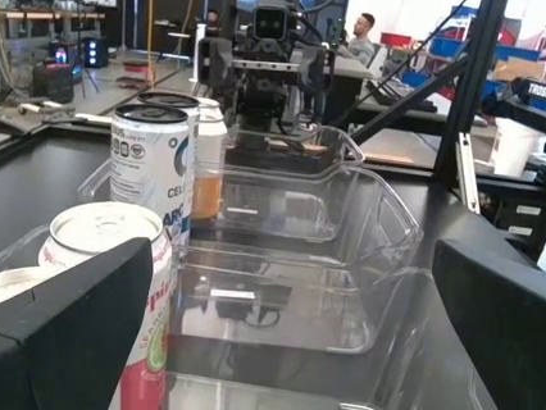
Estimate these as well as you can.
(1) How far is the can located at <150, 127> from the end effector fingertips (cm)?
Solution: 20.8 centimetres
